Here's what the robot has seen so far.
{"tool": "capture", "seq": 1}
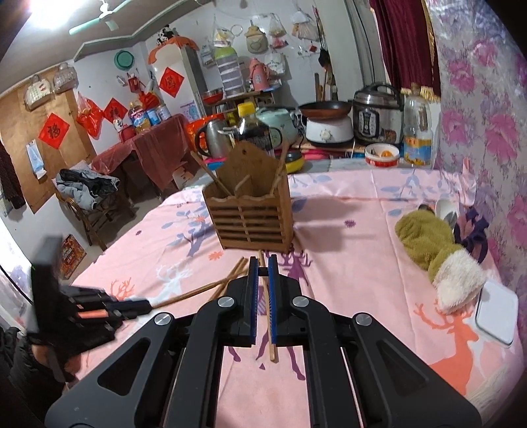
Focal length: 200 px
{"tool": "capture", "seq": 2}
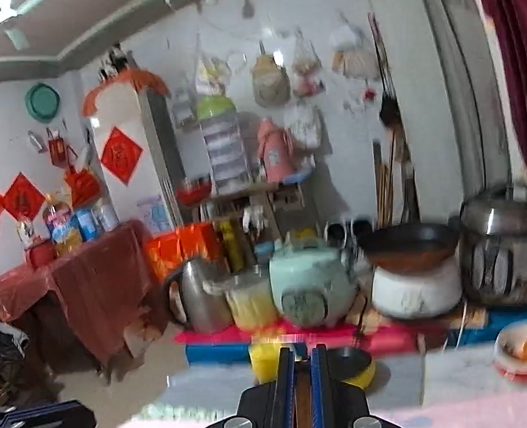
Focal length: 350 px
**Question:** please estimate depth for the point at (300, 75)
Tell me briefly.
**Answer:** It's roughly 219.8 cm from the lens.

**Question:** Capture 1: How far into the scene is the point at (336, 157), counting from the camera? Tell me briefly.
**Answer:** The camera is 80.8 cm from the point at (336, 157).

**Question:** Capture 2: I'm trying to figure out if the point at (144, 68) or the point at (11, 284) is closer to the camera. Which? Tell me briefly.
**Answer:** The point at (11, 284) is nearer.

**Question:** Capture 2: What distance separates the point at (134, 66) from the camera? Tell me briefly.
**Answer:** About 255.7 cm from the camera.

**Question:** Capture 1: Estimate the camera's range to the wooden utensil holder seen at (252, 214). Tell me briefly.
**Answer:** It's 34.4 cm away.

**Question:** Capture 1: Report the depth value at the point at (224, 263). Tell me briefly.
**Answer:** 37.1 cm or so.

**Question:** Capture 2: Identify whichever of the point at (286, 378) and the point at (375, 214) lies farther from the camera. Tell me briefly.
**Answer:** The farther one is the point at (375, 214).

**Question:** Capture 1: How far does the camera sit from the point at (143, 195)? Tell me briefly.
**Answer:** That's 226.4 cm.

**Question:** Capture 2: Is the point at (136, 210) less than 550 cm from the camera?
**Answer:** yep

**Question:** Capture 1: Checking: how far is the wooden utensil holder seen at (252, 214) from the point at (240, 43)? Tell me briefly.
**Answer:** About 245.1 cm, straight-line.

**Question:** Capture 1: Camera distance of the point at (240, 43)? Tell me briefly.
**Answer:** Somewhere near 177.8 cm.

